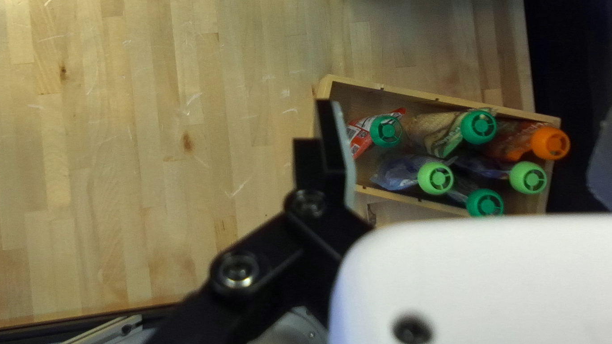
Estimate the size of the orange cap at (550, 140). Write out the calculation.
Real span ≈ 3.2 cm
Opposite edges: (550, 126), (550, 160)
Span in the image = 160 - 126 = 34 px
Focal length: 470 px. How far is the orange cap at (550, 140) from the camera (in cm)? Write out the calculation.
Depth = focal length · real span / span in the image = 470 · 3.2 / 34 = 44.2 cm
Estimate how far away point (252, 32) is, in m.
0.599
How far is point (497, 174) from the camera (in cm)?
52.0
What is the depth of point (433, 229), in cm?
9.2
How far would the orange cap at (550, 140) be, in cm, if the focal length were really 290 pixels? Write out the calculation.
Depth = focal length · real span / span in the image = 290 · 3.2 / 34 = 27.3 cm
